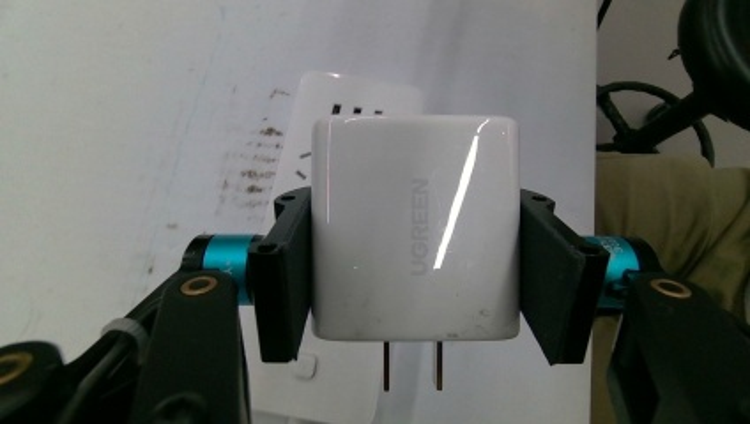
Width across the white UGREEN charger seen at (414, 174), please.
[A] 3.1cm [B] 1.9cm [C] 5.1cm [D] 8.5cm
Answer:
C
